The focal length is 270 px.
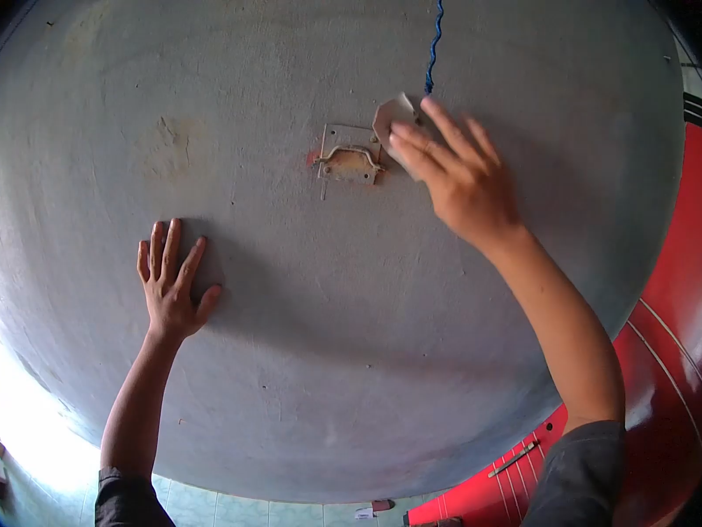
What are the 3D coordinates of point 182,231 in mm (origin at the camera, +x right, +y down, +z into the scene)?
(-208, -42, 286)

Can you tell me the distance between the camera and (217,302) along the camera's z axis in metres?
0.351

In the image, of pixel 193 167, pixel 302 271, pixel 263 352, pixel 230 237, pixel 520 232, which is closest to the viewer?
pixel 520 232

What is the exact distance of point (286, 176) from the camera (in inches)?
10.98

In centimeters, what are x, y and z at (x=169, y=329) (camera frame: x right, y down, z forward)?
(-25.1, 9.0, 30.5)

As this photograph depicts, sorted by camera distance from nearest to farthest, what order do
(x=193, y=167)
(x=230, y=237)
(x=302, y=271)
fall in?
(x=193, y=167) → (x=230, y=237) → (x=302, y=271)

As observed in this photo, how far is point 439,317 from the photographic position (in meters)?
0.403

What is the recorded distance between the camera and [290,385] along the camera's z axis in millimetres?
456

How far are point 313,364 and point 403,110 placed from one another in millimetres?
396

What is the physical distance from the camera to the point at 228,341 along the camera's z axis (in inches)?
15.32

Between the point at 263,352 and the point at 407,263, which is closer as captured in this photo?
the point at 407,263

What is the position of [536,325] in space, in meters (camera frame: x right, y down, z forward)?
(0.198, 0.063, 0.232)

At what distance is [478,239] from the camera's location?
0.827 ft

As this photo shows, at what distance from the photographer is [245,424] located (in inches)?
20.84

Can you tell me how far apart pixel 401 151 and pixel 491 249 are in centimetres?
13.6

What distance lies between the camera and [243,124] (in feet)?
0.800

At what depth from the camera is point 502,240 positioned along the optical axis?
240 millimetres

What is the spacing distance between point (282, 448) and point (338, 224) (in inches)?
25.66

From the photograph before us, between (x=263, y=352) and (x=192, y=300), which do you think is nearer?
(x=192, y=300)

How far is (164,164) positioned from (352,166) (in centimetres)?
22.5

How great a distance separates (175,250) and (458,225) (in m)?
0.331

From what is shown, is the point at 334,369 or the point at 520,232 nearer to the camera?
the point at 520,232

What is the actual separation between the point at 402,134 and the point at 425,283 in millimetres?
202
